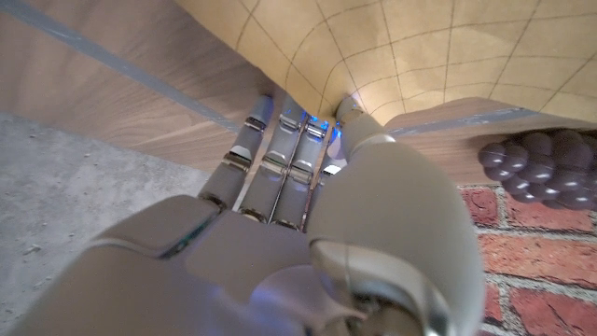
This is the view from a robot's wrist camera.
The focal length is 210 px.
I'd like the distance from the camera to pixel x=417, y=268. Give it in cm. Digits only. 4.4
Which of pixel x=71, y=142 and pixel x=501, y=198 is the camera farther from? pixel x=501, y=198
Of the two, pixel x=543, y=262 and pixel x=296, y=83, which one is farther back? pixel x=543, y=262
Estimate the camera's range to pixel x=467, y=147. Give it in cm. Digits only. 21.6
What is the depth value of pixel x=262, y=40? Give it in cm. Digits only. 9.8
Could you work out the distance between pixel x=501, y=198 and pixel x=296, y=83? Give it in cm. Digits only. 41.0
